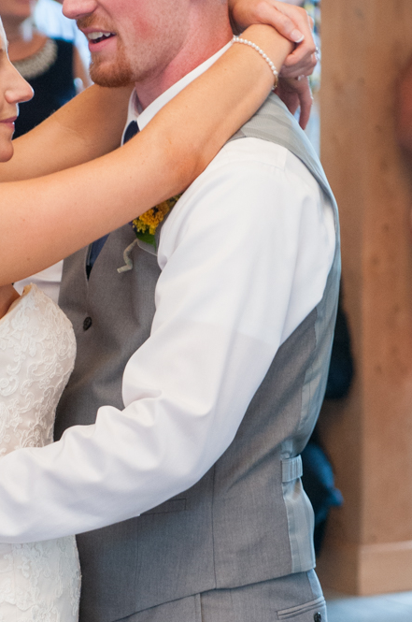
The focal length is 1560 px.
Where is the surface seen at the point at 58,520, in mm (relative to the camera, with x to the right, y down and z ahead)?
(-152, 216, 1599)

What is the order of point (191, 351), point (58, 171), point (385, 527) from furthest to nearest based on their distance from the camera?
point (385, 527), point (58, 171), point (191, 351)

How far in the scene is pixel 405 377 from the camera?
462 centimetres

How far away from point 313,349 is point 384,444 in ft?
9.48

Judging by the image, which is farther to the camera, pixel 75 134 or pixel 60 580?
pixel 75 134

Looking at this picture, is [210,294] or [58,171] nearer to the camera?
[210,294]

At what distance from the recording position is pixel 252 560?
1.70 metres

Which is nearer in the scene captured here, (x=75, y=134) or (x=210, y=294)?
(x=210, y=294)

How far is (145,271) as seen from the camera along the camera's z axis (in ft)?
5.82

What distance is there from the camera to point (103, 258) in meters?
1.87

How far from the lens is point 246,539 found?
5.56ft

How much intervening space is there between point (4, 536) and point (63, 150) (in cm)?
66

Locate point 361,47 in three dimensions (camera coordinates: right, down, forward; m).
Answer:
(0.44, -0.75, 4.56)

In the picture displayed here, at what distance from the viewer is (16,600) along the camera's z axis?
1.70 m

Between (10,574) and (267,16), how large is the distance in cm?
71

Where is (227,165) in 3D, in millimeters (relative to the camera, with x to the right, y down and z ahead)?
(22, -153, 1666)

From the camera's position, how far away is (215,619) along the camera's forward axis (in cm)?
170

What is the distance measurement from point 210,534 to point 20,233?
1.27ft

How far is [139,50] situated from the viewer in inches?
72.2

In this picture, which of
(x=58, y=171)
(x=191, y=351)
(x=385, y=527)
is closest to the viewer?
(x=191, y=351)

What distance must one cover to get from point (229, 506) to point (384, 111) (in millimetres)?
3025

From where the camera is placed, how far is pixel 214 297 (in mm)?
1597

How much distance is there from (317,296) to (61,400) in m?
0.36
